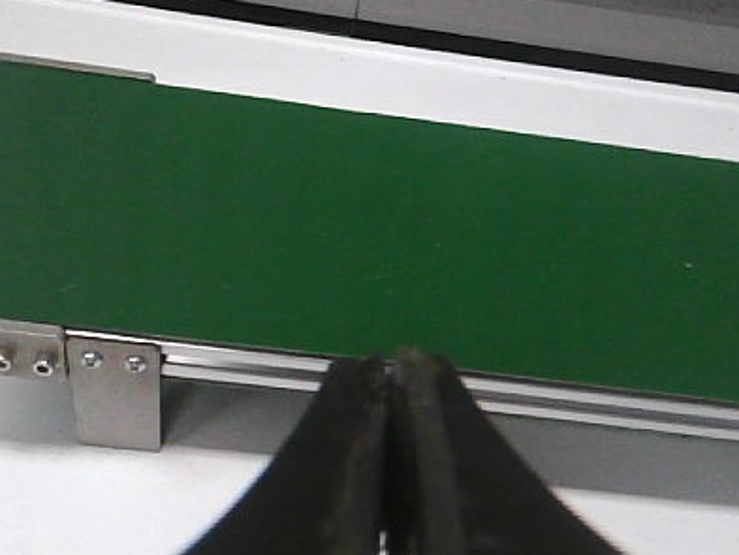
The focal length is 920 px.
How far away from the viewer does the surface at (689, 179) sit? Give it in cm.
Around 44.2 cm.
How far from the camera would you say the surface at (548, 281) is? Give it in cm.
About 38.6 cm from the camera.
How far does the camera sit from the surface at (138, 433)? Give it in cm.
Close to 37.8 cm.
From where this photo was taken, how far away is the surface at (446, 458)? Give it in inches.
I'd say 3.6 in.
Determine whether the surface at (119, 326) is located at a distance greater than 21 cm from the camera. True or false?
True
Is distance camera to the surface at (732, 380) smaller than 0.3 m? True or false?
False
